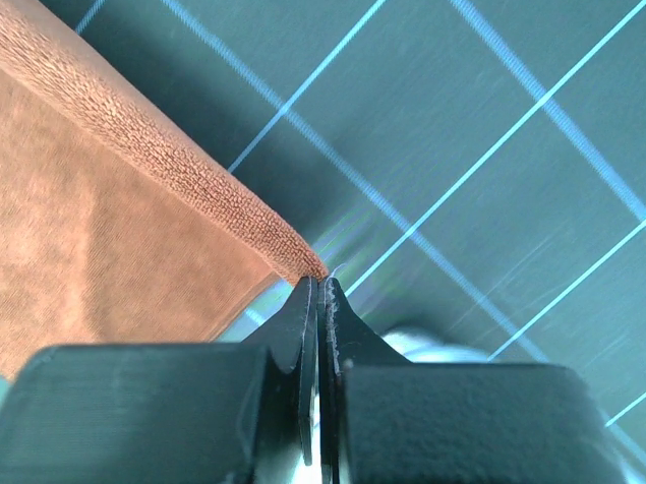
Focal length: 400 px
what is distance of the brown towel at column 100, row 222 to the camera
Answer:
Around 0.236 m.
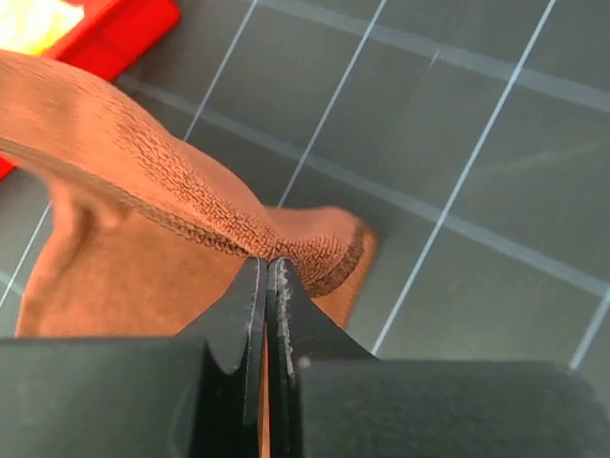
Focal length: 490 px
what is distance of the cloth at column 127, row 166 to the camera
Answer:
Around 0.164 m.
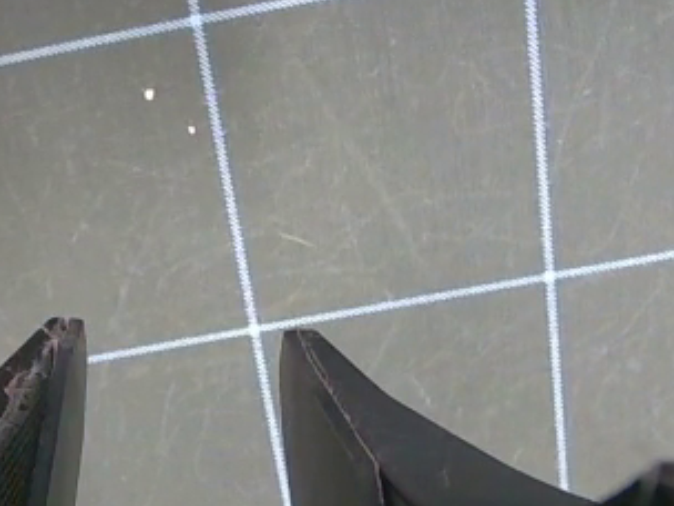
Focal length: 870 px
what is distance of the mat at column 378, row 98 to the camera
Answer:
Around 0.287 m.
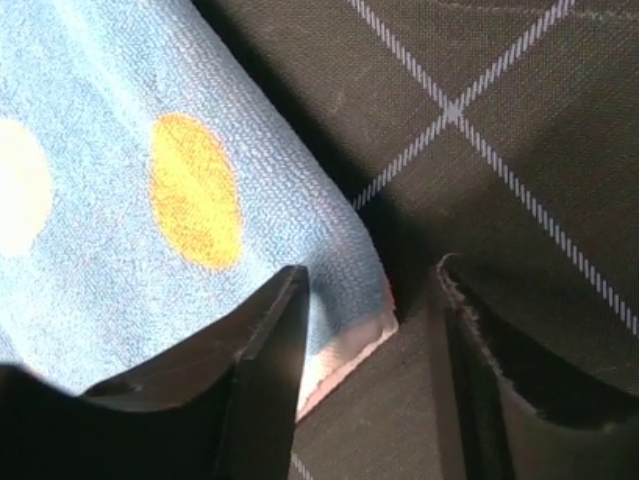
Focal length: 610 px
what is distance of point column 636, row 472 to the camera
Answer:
Around 0.040 m.
